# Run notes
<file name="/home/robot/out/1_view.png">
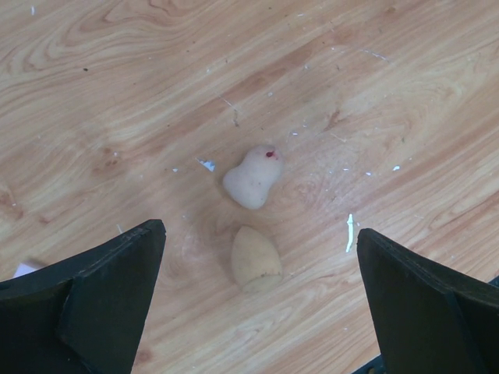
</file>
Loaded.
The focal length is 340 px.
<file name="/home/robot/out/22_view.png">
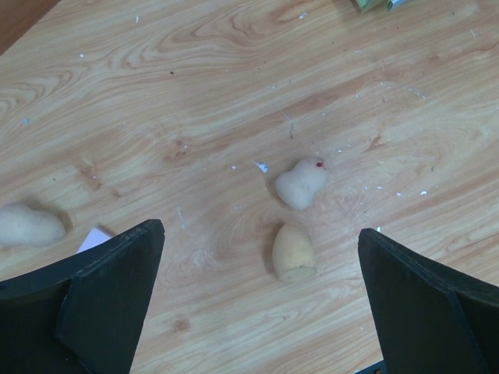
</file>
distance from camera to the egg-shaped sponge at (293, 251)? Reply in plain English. 297 millimetres, roughly.
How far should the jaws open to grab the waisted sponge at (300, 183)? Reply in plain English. Around 32 millimetres, I'd say.
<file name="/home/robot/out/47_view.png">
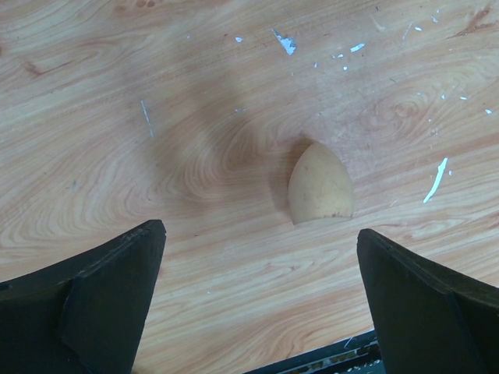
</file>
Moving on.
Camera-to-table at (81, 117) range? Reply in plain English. 197 millimetres, roughly.
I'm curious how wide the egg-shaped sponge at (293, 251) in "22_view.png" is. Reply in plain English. I'd say 38 millimetres.
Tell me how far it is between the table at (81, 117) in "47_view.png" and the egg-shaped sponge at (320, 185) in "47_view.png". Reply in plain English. About 145 millimetres.
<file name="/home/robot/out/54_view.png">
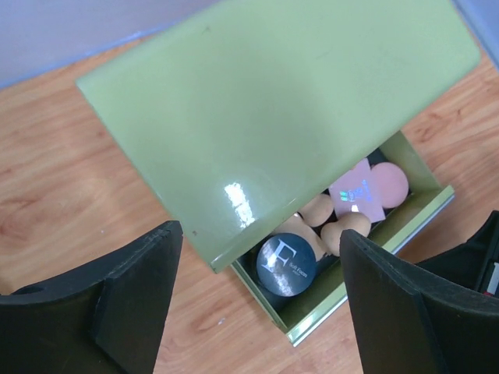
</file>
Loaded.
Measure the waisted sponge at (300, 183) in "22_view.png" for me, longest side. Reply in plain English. Maybe 51 millimetres.
